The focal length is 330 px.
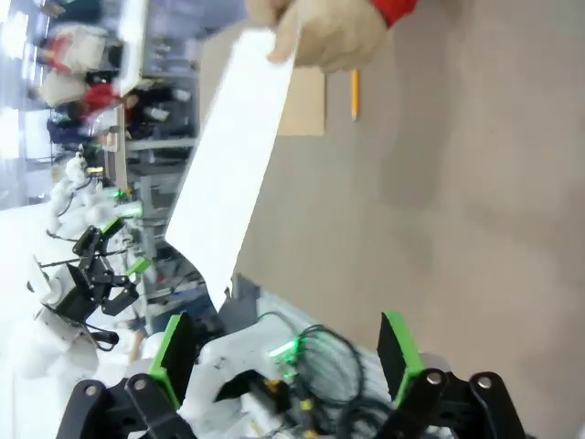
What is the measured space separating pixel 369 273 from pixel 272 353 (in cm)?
50.3

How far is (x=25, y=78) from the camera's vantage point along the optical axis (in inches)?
128.44

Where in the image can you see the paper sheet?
[233,155]

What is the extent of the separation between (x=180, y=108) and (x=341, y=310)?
10.491 ft

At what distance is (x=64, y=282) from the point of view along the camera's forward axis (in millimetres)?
390

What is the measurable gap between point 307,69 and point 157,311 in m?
2.887

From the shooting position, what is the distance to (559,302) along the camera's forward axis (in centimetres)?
25.4

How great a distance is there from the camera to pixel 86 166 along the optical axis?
6.551 feet

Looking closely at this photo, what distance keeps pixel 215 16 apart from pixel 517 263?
9.610ft

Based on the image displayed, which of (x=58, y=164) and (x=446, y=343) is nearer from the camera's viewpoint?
(x=446, y=343)

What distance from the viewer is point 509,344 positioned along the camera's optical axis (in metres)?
0.304

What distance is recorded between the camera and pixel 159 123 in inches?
117.58

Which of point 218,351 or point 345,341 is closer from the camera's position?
point 345,341

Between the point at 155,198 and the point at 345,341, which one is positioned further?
the point at 155,198

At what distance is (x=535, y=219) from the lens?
0.272 m

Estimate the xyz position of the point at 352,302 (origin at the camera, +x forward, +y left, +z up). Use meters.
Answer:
(0.503, -0.093, -0.118)

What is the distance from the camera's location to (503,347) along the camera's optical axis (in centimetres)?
31.1

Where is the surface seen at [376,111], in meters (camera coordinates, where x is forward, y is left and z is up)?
(0.412, -0.110, 0.154)
